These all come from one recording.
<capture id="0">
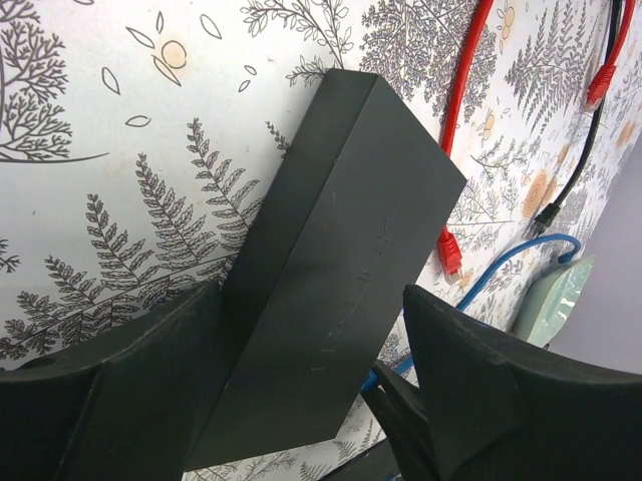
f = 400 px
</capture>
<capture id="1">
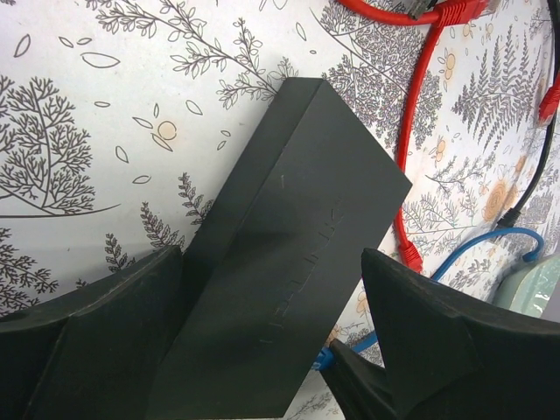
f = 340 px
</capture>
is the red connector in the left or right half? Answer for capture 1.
Right.

